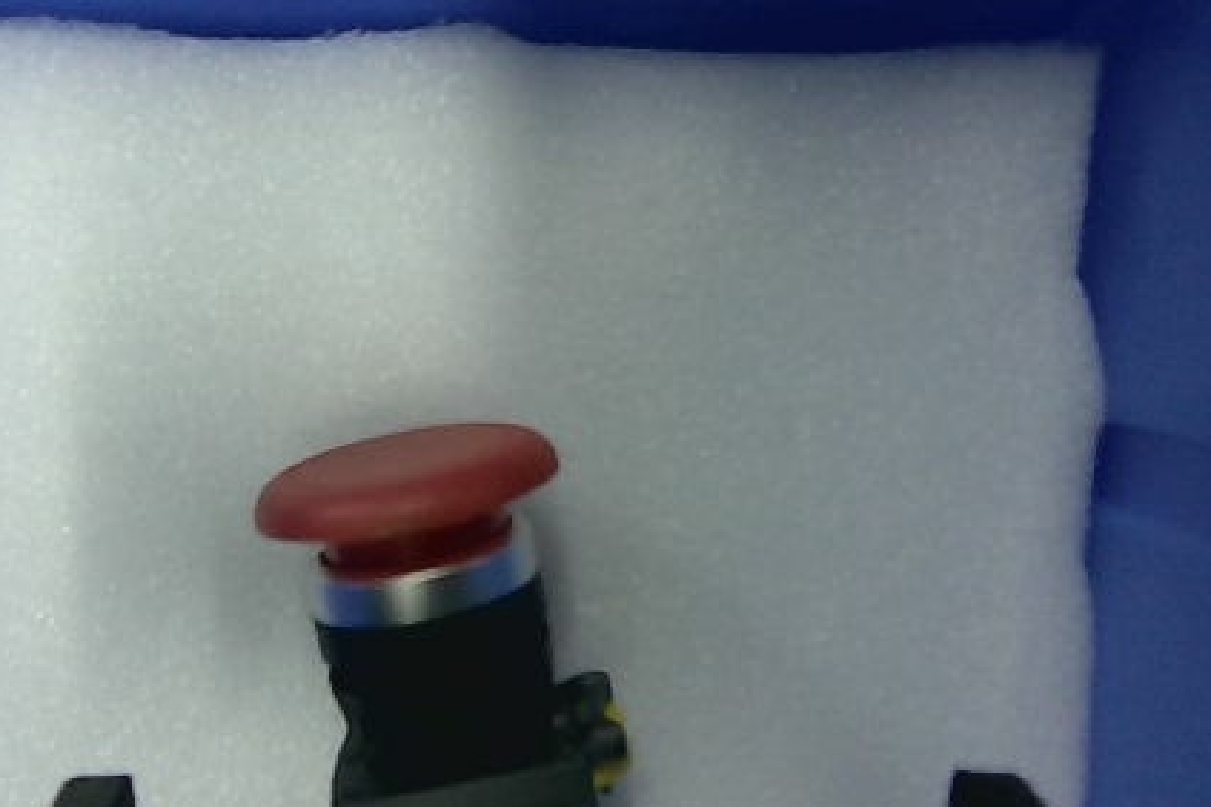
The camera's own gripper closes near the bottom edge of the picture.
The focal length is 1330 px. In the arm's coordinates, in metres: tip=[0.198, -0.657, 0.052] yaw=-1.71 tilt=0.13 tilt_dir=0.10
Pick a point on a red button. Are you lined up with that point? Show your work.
Red button: at (416, 499)
Spot straight below the gripper: (554, 801)
Gap right in the picture ~ -0.014 m
Gap up in the picture ~ 0.038 m
Picture right, in the arm's axes = (cos(yaw), sin(yaw)) = (cos(-1.71), sin(-1.71)) = (-0.139, -0.990)
Picture up, in the arm's axes = (-sin(yaw), cos(yaw)) = (0.990, -0.139)
Move = gap right * picture right + gap up * picture up = -0.014 * (-0.139, -0.990) + 0.038 * (0.990, -0.139) = (0.040, 0.009) m
Target = tip + move = (0.198, -0.657) + (0.040, 0.009) = (0.238, -0.648) m
Length of the move = sqrt(0.040**2 + 0.009**2) = 0.041 m
Lined up (within 0.02 m)? 0.041 >= 0.02, so no
